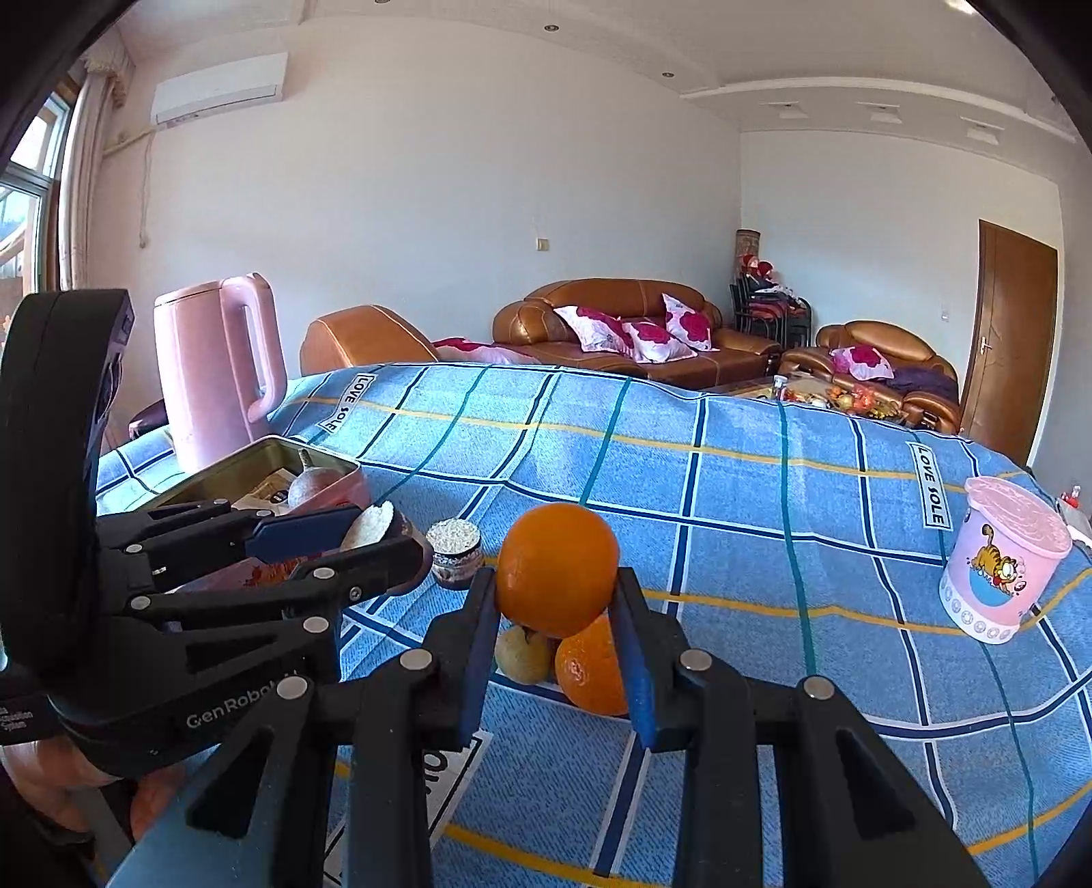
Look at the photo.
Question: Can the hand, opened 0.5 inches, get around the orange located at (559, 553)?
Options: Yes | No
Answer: No

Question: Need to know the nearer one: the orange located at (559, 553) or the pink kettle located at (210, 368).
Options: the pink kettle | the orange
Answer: the orange

